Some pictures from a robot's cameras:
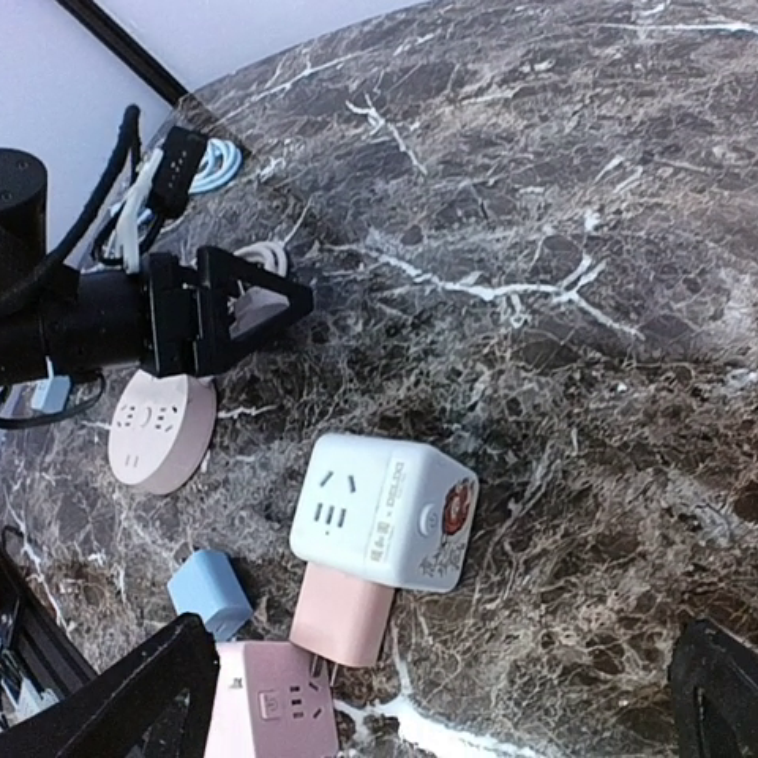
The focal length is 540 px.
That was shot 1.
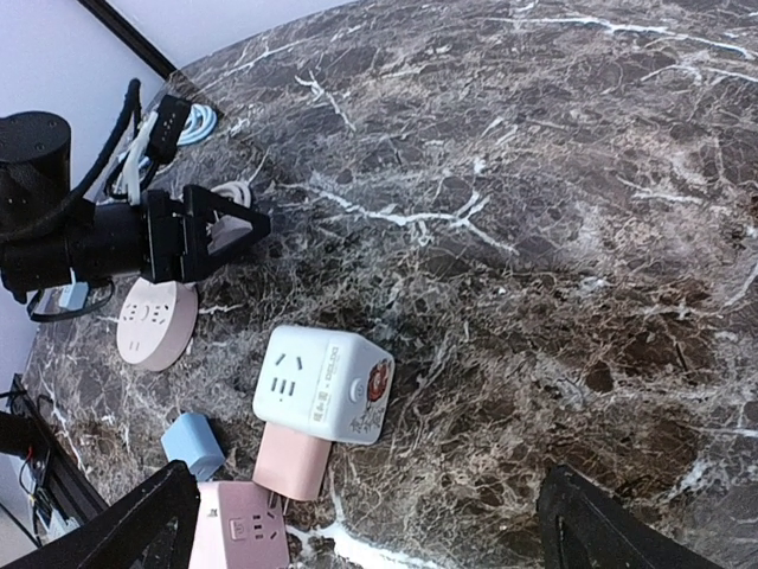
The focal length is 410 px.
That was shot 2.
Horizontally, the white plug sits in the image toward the left.
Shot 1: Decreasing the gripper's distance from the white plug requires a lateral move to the left.
